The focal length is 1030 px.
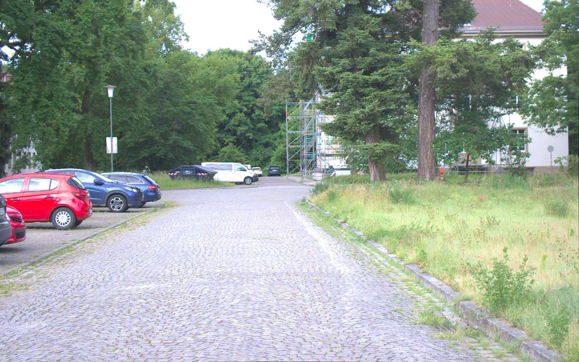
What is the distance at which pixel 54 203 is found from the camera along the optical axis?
88.8 ft

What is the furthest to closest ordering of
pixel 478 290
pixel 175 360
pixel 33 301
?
pixel 33 301, pixel 478 290, pixel 175 360

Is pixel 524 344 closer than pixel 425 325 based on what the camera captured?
Yes

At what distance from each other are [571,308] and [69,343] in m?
4.53

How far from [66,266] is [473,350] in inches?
389

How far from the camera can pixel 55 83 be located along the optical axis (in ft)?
221

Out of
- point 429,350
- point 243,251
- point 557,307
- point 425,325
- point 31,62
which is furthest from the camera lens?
point 31,62

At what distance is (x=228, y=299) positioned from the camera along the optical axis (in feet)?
39.0

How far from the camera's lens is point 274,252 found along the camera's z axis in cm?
1811

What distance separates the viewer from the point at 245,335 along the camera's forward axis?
31.1ft

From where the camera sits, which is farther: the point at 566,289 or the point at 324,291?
the point at 324,291

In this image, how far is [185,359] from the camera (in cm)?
831

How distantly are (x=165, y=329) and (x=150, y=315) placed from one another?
1.00m

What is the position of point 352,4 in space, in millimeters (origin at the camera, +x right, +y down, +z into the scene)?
(3000, -7912, 47530)

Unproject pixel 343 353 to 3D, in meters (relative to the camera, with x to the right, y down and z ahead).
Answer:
(0.47, 1.46, 8.62)

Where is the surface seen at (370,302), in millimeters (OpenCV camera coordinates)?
(966, 1437, 11987)

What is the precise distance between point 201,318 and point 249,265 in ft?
16.9

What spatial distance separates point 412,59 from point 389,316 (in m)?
42.8

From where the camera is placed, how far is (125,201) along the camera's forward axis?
37389mm

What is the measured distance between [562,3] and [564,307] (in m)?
69.9

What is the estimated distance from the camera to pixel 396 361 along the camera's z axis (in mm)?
8229

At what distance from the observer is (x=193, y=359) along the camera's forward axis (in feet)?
27.3

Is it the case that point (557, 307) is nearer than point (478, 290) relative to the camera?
Yes
